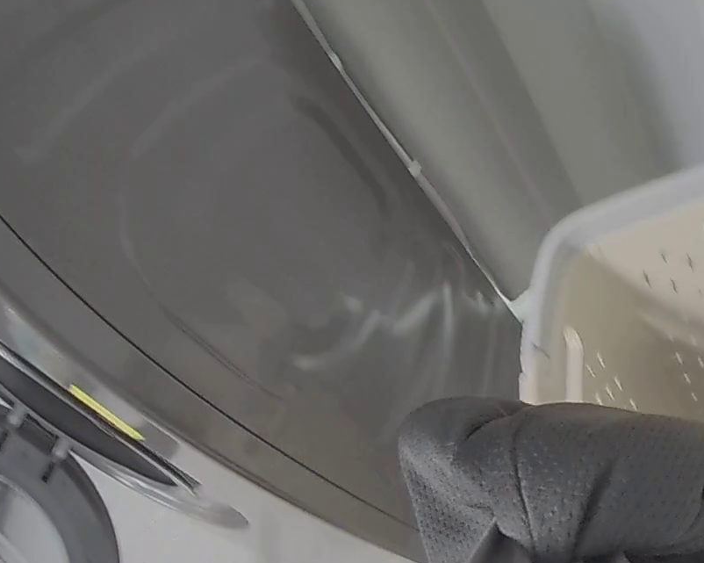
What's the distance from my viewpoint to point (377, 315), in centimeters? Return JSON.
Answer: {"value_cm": 45.2}
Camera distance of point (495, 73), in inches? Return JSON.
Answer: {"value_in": 22.3}
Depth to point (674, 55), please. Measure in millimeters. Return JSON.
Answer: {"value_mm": 446}
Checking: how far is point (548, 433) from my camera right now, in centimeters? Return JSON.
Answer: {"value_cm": 7.8}
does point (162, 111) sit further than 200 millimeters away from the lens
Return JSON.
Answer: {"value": true}
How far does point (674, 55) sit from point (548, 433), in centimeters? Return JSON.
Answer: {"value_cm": 61.2}
